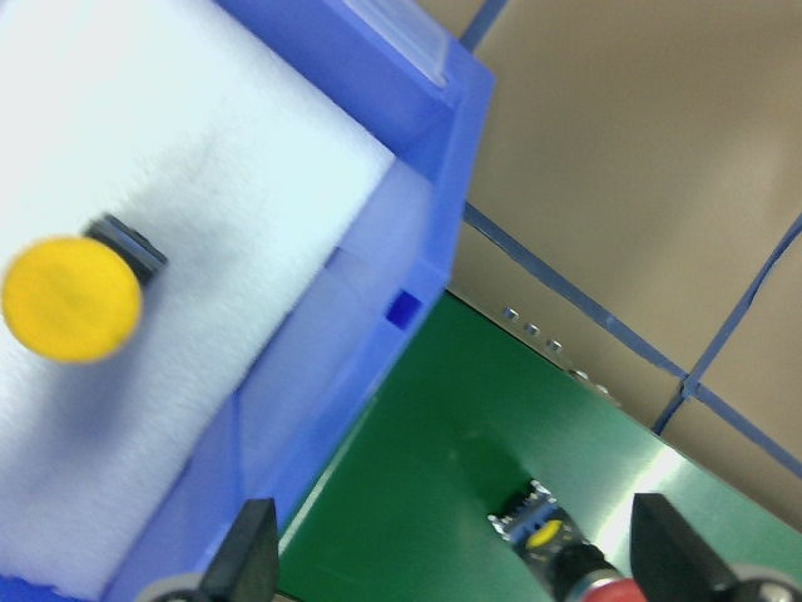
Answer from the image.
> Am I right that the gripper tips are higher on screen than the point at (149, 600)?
Yes.
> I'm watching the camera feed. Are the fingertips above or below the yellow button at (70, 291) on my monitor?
The fingertips appear below the yellow button at (70, 291) in the image.
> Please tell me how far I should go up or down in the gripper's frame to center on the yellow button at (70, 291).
Move the gripper 5.9 centimetres up.
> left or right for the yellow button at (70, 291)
Left, no doubt.
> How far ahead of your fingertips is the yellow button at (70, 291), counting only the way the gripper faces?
That'd be 1.9 centimetres.
